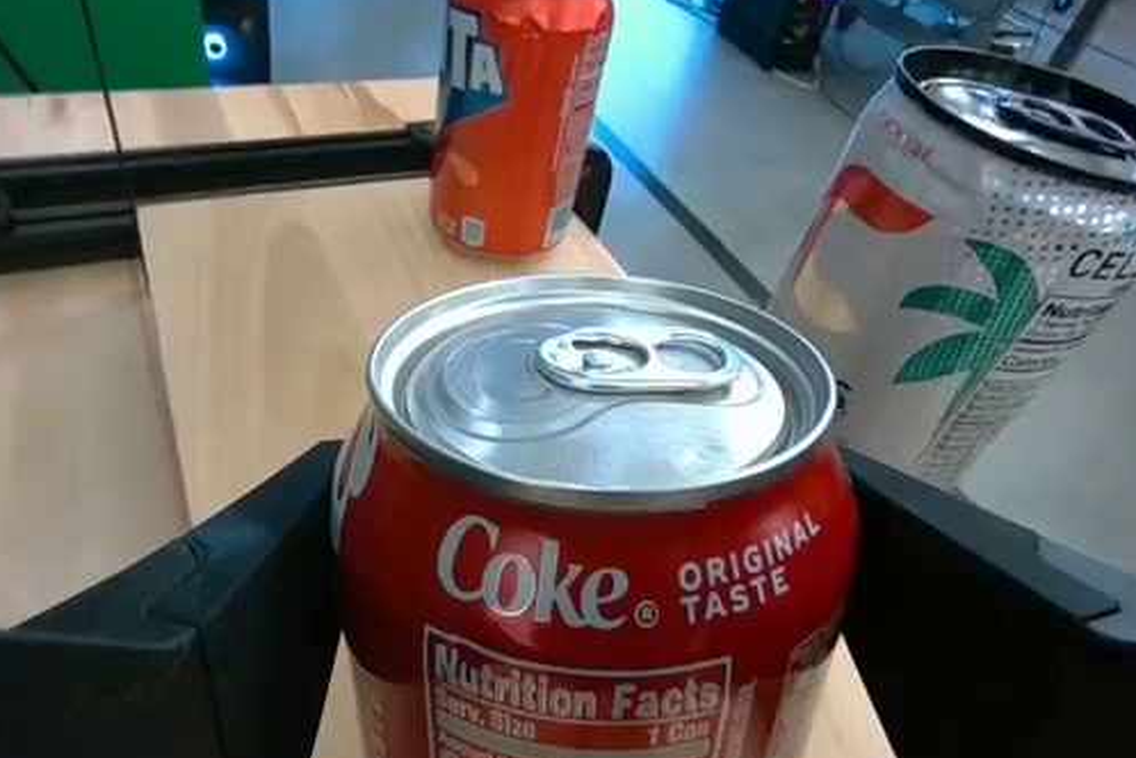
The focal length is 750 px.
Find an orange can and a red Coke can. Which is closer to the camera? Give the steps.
Orange can: at (521, 92), depth ≈ 27.8 cm
Red Coke can: at (594, 521), depth ≈ 7.0 cm
Depths: 7.0 < 27.8
Closer: red Coke can
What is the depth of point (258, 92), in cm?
51.9
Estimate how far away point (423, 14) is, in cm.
295.7
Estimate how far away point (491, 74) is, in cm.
27.6
